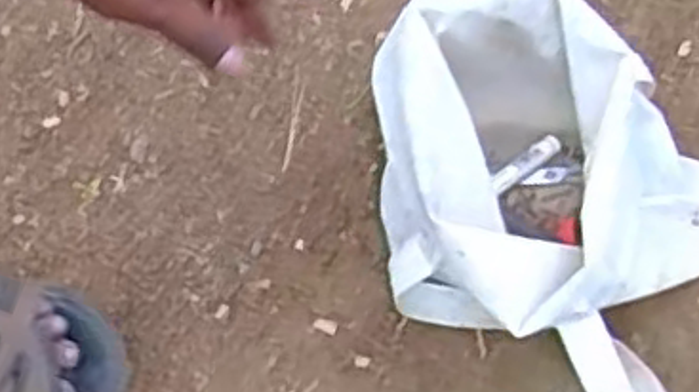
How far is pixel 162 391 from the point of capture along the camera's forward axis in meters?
0.812

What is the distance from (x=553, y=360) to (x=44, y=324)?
1.195 feet

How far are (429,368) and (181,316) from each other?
0.190m

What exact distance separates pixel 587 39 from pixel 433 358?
255 mm

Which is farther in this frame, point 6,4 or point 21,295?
point 6,4

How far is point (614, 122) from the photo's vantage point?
2.479 feet

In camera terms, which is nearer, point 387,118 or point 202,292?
point 387,118

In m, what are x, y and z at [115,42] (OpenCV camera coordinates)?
(-0.193, -0.126, 0.903)

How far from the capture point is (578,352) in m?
0.747

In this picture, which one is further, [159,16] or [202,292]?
[202,292]

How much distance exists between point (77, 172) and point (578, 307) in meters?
0.408

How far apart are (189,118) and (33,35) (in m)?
0.156

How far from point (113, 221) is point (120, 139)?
0.067 meters

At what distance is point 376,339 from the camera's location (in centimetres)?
81.8

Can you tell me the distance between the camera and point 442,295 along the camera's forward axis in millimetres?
805

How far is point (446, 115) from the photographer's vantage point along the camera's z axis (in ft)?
2.463

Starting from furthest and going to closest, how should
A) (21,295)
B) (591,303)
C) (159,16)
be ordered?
(21,295)
(591,303)
(159,16)

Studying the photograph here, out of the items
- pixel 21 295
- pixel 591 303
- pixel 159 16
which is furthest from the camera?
pixel 21 295

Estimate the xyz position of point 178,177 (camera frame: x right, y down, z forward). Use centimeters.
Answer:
(-13.5, -1.4, 86.8)

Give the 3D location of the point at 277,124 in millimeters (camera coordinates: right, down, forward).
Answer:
(-58, -57, 879)

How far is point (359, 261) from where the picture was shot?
33.21 inches

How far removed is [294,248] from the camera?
33.44 inches

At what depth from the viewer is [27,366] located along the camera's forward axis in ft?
2.561
